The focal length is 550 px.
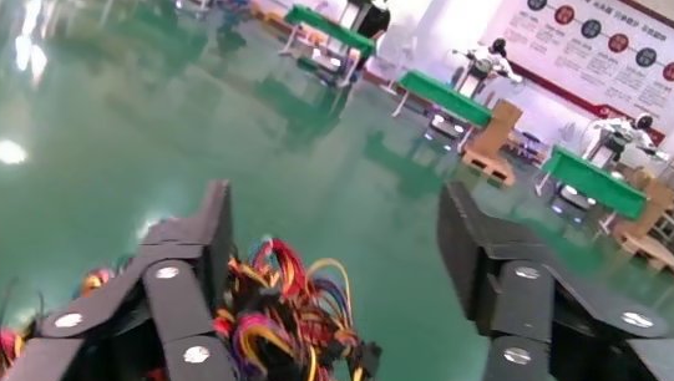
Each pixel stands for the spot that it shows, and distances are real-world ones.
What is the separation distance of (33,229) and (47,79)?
1215 mm

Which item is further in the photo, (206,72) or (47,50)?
(206,72)

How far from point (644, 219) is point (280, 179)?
3.802 meters

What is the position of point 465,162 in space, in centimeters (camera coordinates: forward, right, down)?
(490.9, 112.8, -24.9)

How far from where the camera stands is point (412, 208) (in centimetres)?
338.9

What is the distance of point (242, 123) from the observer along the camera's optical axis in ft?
10.786

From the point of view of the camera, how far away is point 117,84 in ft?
9.541

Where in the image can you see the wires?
(280, 340)

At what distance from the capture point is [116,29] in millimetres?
3671

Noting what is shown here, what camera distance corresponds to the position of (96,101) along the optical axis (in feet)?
8.601

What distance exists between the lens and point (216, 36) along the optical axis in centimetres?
468.3

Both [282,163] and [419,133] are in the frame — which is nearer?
[282,163]

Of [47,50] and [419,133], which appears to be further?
[419,133]

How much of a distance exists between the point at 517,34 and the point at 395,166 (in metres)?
2.890

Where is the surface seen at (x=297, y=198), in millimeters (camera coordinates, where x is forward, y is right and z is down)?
(2767, -208, 41)

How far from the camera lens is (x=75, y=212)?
184.5cm

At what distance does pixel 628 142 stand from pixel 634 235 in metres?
0.913

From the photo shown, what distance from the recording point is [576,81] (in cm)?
589.5
